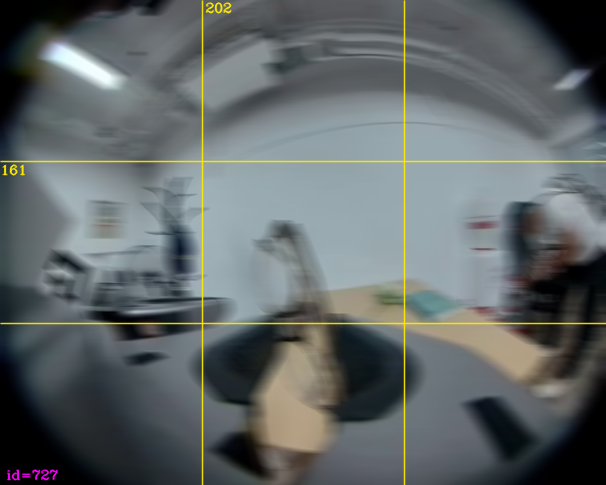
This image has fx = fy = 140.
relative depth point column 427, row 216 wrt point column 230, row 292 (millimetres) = -391
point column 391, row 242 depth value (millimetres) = 1124
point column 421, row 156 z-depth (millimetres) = 1044
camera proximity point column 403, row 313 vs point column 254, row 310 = point column 403, row 313
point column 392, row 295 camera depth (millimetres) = 713
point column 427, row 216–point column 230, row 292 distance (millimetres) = 2101
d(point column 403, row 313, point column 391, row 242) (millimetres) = 670
